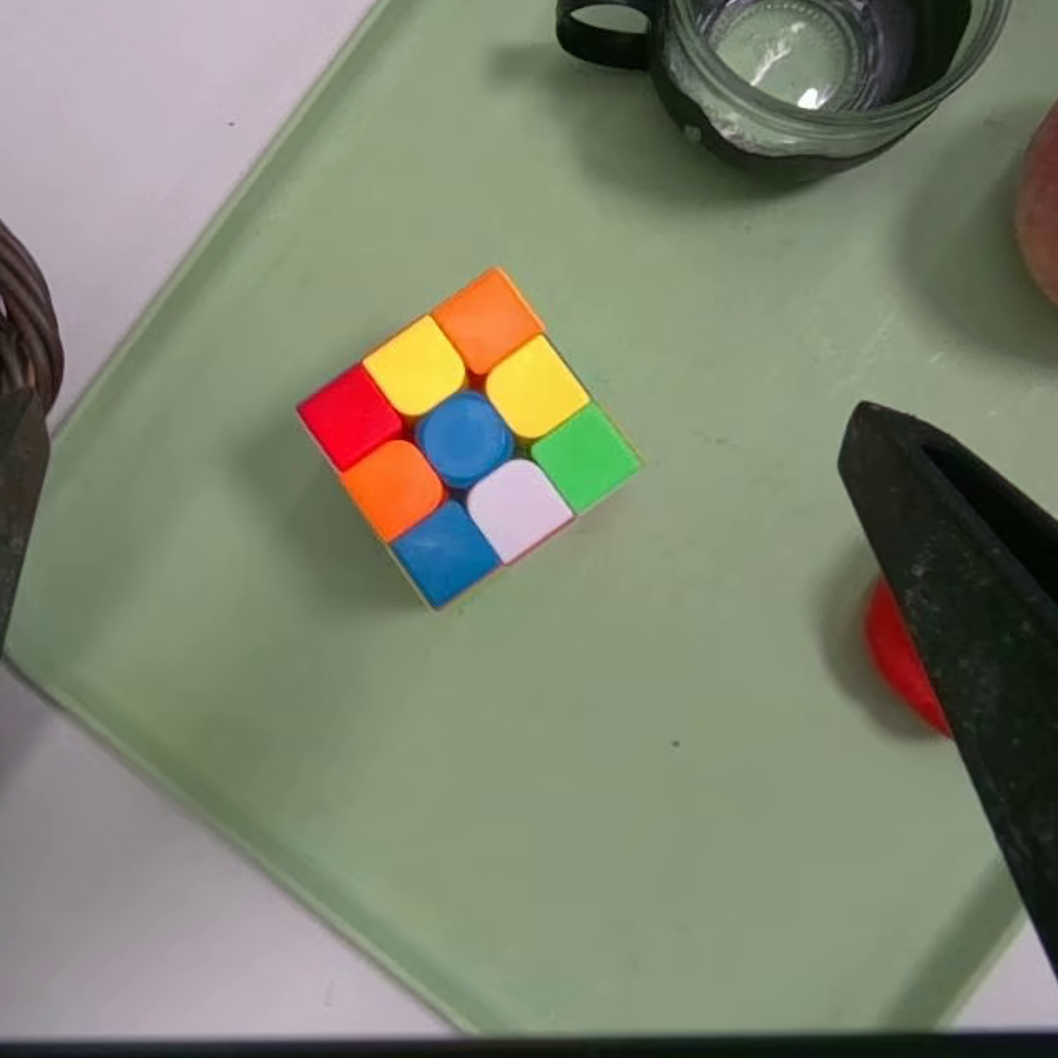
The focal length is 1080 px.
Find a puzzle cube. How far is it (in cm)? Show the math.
Location: (467, 434)
Opposite edges: (393, 337), (540, 542)
Apparent size = sqrt((540 - 393)^2 + (542 - 337)^2) = 252 px
Actual size: about 5.5 cm
Depth = focal length * actual size / apparent size = 1080 * 5.5 / 252 = 23.6 cm
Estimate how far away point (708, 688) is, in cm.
27.5
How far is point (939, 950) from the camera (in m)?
0.262
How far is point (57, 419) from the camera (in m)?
0.303
